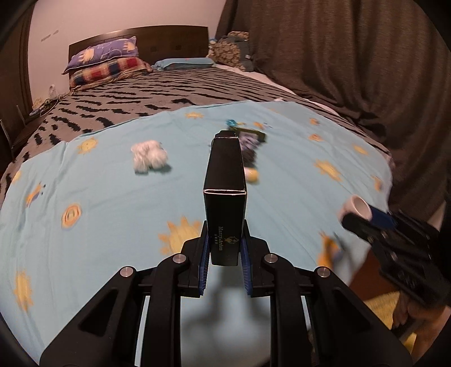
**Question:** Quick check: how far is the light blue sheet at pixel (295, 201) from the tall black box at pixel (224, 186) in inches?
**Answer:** 7.6 in

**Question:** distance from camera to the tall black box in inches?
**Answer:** 3.3 in

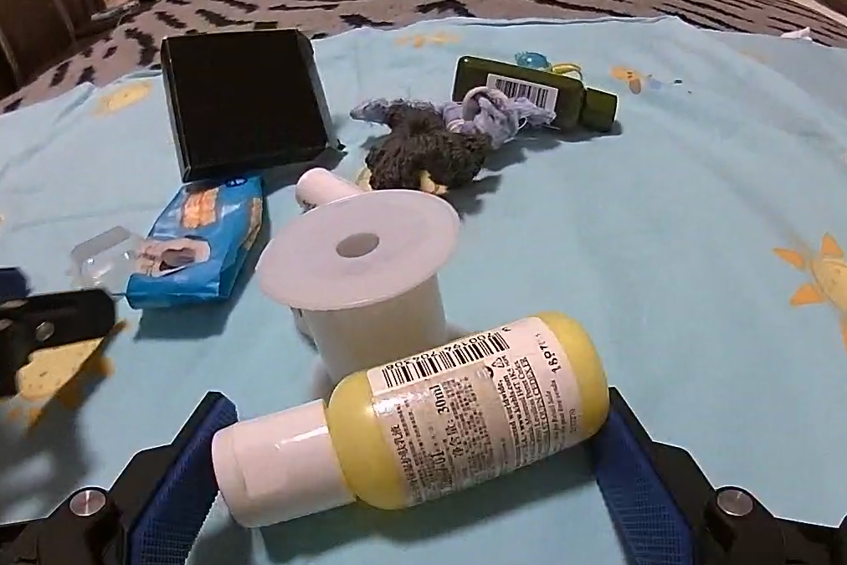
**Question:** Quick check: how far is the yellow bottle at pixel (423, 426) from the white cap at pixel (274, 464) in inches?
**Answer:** 1.2 in

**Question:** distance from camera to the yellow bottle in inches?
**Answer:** 3.7 in

